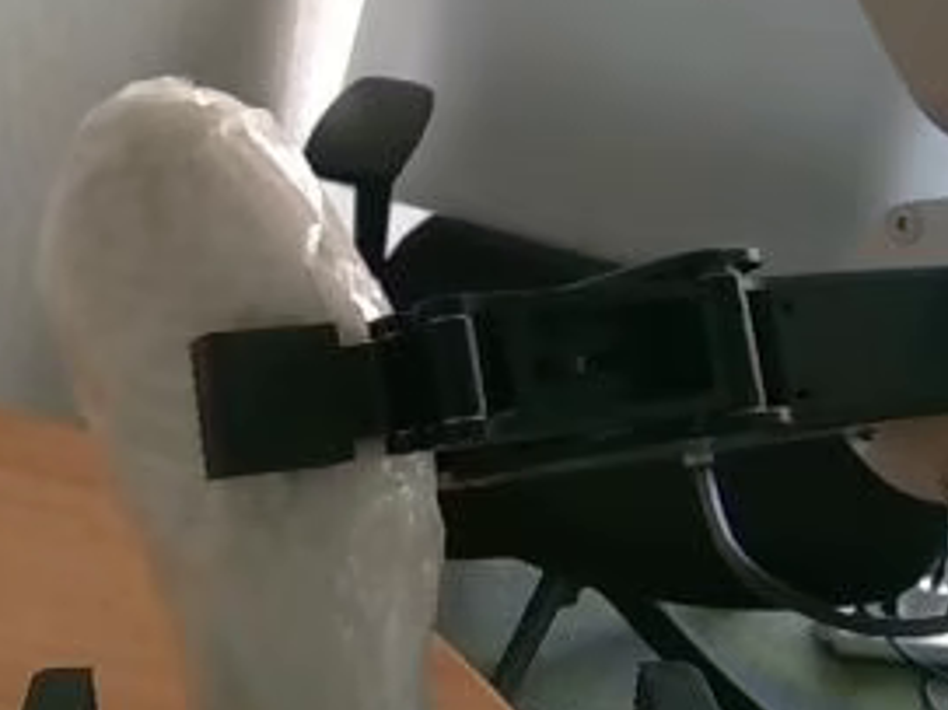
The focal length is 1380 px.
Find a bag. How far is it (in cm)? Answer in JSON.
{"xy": [197, 222], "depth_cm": 18.7}
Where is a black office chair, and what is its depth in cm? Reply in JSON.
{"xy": [383, 134], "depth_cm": 123.9}
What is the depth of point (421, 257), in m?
1.392
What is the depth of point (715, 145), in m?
1.328
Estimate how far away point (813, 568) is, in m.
1.052
